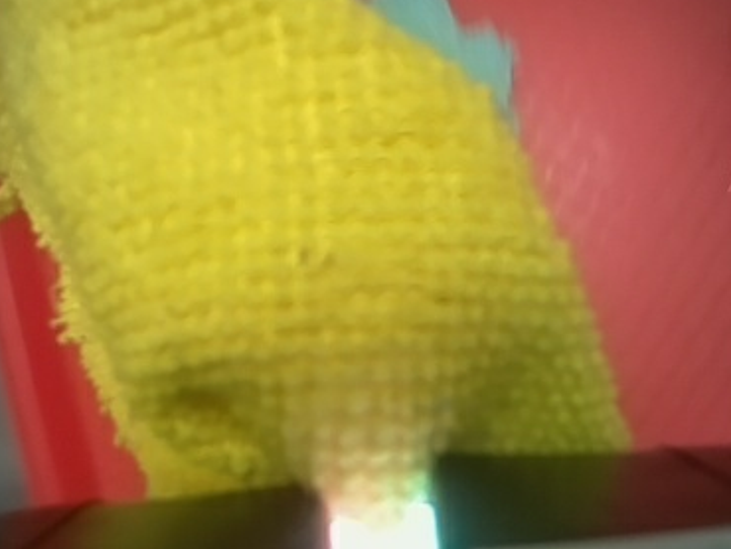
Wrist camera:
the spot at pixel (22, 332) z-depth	21.2 cm
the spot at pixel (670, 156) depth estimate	19.7 cm
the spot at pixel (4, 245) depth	21.4 cm
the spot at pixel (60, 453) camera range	21.2 cm
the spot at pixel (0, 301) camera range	21.1 cm
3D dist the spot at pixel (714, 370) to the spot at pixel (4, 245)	23.0 cm
